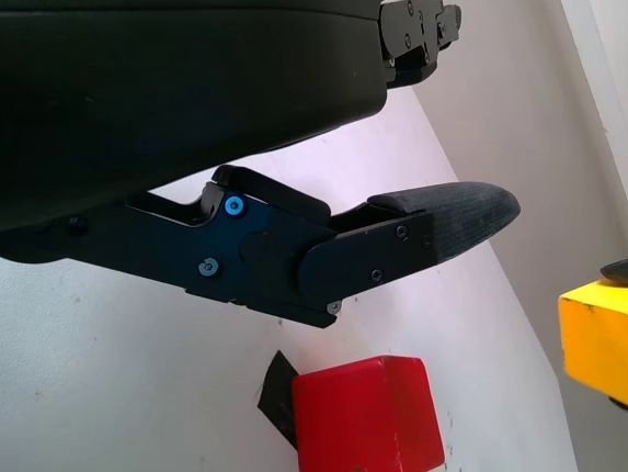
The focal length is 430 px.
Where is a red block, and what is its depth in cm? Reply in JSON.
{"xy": [364, 414], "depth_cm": 16.8}
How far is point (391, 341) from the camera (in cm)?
29.6
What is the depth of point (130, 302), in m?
0.146
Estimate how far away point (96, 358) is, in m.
0.130
